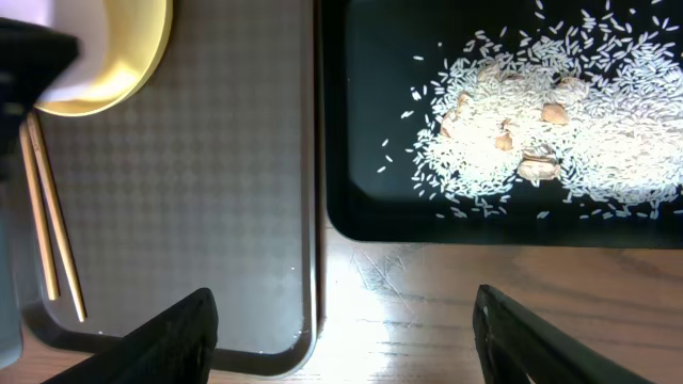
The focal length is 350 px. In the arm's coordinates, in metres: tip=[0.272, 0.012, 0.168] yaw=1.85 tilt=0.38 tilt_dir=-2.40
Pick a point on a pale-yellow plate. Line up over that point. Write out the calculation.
Pale-yellow plate: at (141, 17)
Where the gripper would land: (379, 214)
Gap right in the image ≈ -0.191 m
Gap up in the image ≈ 0.155 m
Image right, in the arm's axes = (cos(yaw), sin(yaw)) = (cos(1.85), sin(1.85)) = (-0.276, 0.961)
Image up, in the arm's axes = (-sin(yaw), cos(yaw)) = (-0.961, -0.276)
Move = gap right × image right + gap up × image up = -0.191 × (-0.276, 0.961) + 0.155 × (-0.961, -0.276) = (-0.096, -0.226) m
Target = tip + move = (0.272, 0.012) + (-0.096, -0.226) = (0.176, -0.214) m
Distance to move = √((-0.096)² + (-0.226)²) = 0.246 m
Lined up to begin with (within 0.02 m)? 0.246 ≥ 0.02, so no
